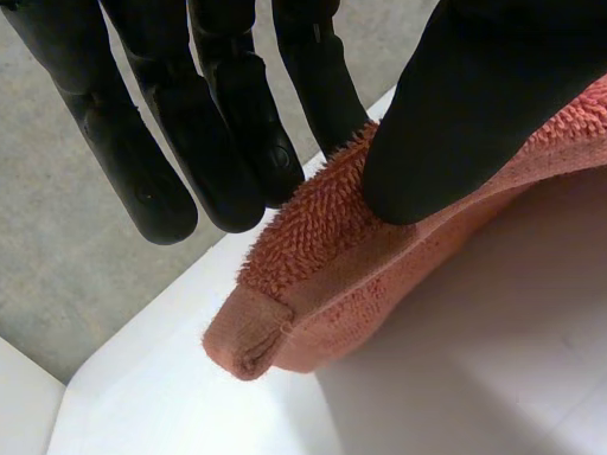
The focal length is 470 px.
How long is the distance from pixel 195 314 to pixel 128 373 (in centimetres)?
10.0

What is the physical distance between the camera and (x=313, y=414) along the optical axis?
0.28 meters

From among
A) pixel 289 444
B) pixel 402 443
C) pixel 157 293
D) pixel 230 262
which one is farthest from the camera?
pixel 157 293

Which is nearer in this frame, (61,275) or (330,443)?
(330,443)

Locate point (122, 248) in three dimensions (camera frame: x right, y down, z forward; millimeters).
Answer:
(-255, 29, 647)

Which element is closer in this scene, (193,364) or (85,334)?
(193,364)

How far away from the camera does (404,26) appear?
0.71 m

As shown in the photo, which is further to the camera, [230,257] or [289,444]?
[230,257]

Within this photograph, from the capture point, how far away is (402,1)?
0.70 metres

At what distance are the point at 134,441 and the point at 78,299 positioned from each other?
0.32 meters

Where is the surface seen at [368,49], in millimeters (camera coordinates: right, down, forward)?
(96, -265, 698)

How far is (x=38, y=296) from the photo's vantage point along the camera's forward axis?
624mm

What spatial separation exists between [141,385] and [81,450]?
83 millimetres

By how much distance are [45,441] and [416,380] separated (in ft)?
1.57

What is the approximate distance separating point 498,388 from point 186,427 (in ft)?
0.80

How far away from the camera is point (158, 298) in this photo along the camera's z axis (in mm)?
655

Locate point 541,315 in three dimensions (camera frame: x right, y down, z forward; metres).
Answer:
(0.114, 0.042, 0.224)

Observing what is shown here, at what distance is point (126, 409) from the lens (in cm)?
44.7

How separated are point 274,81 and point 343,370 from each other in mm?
485

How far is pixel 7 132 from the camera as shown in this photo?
1.872 feet

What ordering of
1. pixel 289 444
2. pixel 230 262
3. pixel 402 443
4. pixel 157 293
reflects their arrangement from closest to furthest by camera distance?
pixel 402 443 → pixel 289 444 → pixel 230 262 → pixel 157 293

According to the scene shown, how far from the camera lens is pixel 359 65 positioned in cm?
70.0

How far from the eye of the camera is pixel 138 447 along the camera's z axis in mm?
379
